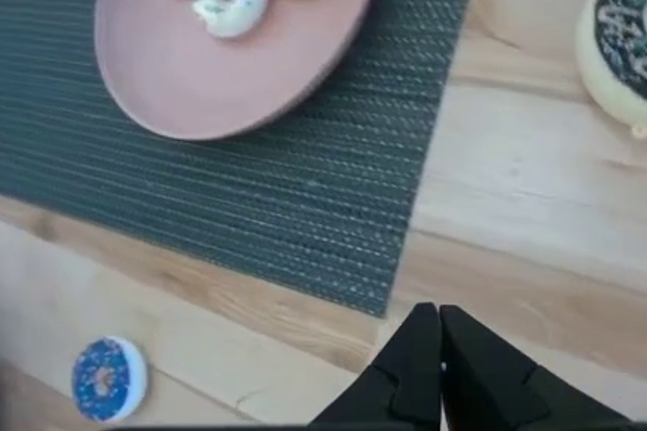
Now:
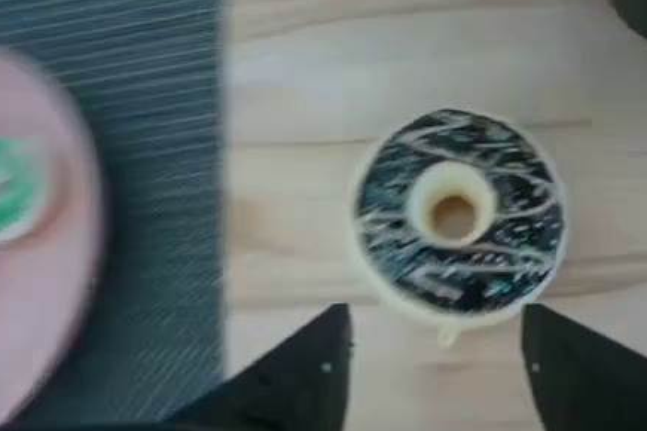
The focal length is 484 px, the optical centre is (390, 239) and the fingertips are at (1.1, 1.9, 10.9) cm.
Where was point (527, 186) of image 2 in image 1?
out of view
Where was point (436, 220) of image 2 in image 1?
out of view
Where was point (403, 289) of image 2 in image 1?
[618, 75]
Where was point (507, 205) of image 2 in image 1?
out of view
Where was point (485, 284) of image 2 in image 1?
out of view
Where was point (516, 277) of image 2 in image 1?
out of view
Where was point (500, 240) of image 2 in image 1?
out of view
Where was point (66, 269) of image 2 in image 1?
[335, 21]
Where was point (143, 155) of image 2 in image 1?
out of view
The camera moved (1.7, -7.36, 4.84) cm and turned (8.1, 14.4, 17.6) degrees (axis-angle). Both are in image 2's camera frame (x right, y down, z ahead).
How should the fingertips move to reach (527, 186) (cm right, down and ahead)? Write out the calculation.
In image 1: out of view, so can't triangulate
Depth ≈ 17.1 cm
Right of the camera = (x − centre x) × depth ÷ focal length = (527 − 390) × 17.1 ÷ 484 = 4.8 cm
Down from the camera = (y − centre y) × depth ÷ focal length = (186 − 239) × 17.1 ÷ 484 = -1.9 cm
Offset = (right, down, depth) − fingertips = (4.8, -1.9, 17.1) − (1.1, 1.9, 10.9) = (3.7, -3.8, 6.2) cm
If I closed now, would that point be between the fingertips? no
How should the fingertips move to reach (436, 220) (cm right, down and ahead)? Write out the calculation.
In image 1: out of view, so can't triangulate
Depth ≈ 18.8 cm
Right of the camera = (x − centre x) × depth ÷ focal length = (436 − 390) × 18.8 ÷ 484 = 1.8 cm
Down from the camera = (y − centre y) × depth ÷ focal length = (220 − 239) × 18.8 ÷ 484 = -0.7 cm
Offset = (right, down, depth) − fingertips = (1.8, -0.7, 18.8) − (1.1, 1.9, 10.9) = (0.7, -2.6, 7.9) cm
If I closed now, would that point be between the fingertips? no
